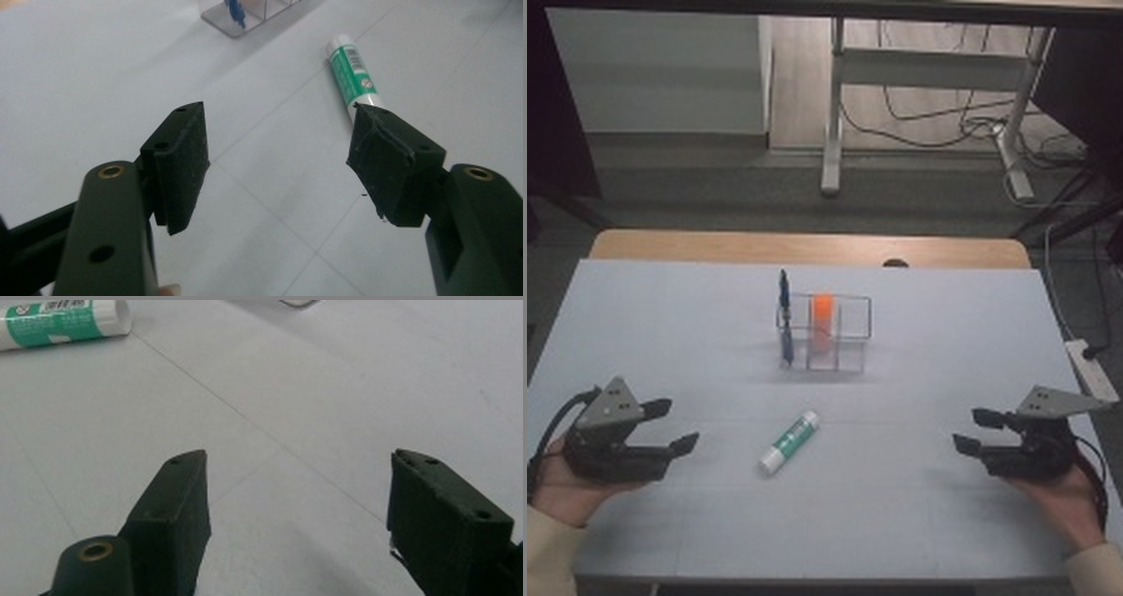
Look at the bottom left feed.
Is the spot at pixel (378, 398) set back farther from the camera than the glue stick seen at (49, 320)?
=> Nope.
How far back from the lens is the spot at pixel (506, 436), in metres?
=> 0.168 metres.
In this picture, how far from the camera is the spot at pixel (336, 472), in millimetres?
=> 167 millimetres.
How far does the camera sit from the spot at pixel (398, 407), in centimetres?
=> 18.7 centimetres.
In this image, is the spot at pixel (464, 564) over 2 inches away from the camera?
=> Yep.
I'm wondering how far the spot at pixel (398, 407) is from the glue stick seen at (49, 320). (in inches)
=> 8.4 inches.
